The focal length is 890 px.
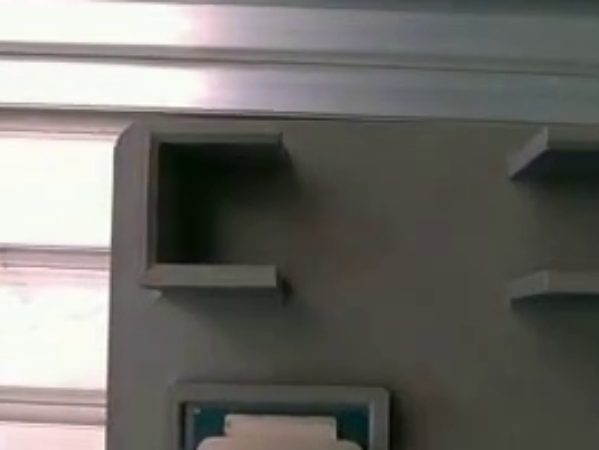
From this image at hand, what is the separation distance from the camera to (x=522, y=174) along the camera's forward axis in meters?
0.237

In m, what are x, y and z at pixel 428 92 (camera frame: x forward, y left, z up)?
(0.251, -0.036, 0.037)

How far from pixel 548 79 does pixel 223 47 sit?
0.091 meters

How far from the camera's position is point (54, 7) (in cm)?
25.6

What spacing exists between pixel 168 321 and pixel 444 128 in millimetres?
91

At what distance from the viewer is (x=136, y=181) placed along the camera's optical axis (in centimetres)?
20.5

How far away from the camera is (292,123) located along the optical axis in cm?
24.4

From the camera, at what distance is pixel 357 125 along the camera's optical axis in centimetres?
24.4

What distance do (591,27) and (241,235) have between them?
11.4 cm

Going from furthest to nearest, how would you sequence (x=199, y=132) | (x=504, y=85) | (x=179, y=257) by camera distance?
(x=504, y=85) → (x=179, y=257) → (x=199, y=132)

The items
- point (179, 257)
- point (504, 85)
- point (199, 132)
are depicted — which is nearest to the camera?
point (199, 132)

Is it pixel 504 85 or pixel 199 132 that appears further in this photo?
pixel 504 85

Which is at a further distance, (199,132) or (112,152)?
(112,152)

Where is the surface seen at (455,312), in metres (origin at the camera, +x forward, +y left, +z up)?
(0.237, -0.042, -0.024)

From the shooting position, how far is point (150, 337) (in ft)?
0.778

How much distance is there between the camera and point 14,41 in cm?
25.5

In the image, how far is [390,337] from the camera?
0.775ft

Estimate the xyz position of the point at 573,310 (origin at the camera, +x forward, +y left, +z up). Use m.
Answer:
(0.236, -0.074, -0.023)

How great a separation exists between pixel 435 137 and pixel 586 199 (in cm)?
4.4

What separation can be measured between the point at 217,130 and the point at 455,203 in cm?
7.1

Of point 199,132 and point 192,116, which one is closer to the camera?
point 199,132

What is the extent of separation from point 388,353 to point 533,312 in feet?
0.133

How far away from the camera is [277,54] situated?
0.253 meters
